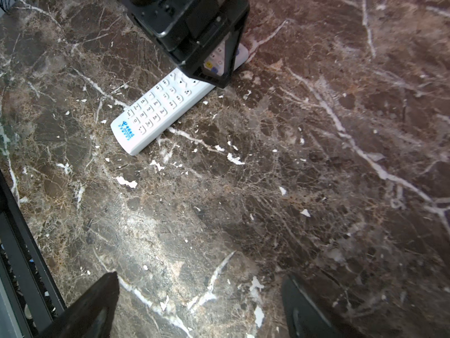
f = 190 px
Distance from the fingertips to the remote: 0.186 m.
